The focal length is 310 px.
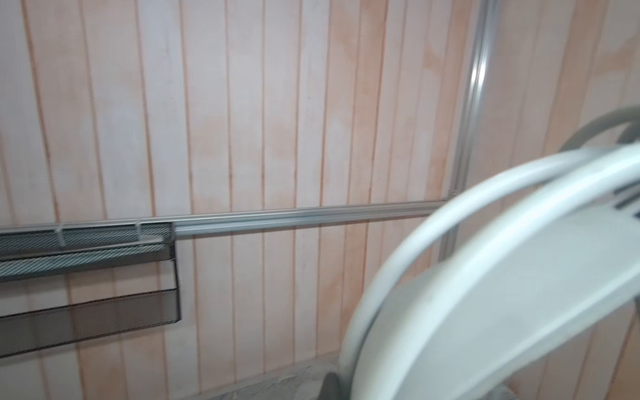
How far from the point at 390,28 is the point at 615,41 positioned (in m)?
0.450

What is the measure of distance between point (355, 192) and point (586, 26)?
23.22 inches

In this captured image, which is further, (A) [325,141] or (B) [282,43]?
(A) [325,141]

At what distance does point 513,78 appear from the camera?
0.757 metres

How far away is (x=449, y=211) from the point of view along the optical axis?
85mm

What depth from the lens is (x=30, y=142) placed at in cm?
53.9

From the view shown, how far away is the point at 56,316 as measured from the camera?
0.531 m

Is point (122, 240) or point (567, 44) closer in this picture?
point (122, 240)

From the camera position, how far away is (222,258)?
70.1cm

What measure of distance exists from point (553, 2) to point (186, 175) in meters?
0.863

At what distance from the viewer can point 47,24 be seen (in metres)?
0.520

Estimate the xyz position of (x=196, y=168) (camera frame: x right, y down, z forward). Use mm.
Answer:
(-239, -56, 645)

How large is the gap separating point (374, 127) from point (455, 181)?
309 millimetres

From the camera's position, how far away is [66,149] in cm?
55.9

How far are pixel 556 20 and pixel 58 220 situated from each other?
1.053 metres

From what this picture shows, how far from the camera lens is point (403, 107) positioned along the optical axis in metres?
0.796

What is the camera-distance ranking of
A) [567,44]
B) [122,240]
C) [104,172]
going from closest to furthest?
1. [122,240]
2. [104,172]
3. [567,44]

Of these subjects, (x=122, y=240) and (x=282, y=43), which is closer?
(x=122, y=240)

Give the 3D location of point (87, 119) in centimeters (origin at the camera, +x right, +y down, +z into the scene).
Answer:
(-38.1, -12.5, 56.3)

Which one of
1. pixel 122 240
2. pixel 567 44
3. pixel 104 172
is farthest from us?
pixel 567 44

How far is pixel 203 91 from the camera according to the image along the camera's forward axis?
623mm

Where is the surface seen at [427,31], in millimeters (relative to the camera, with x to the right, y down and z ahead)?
(268, -387, 767)

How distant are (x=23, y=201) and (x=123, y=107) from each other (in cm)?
20.6
